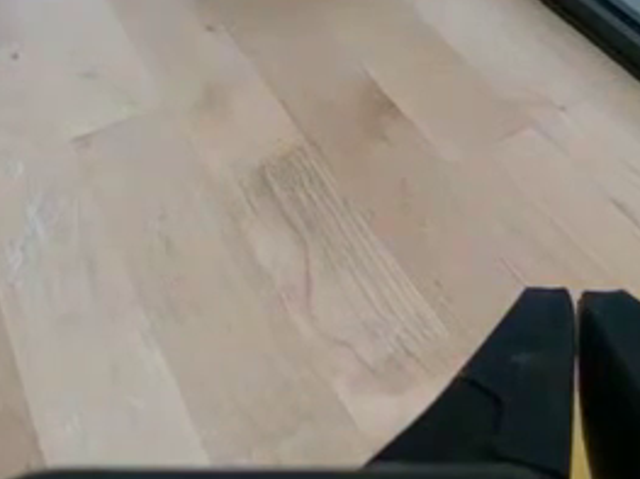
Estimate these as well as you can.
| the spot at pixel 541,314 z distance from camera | 9.0 cm |
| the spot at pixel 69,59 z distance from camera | 44.4 cm |
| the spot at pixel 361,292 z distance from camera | 31.8 cm |
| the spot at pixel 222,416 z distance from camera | 29.5 cm |
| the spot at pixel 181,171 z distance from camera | 37.7 cm |
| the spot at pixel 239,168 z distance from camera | 37.3 cm |
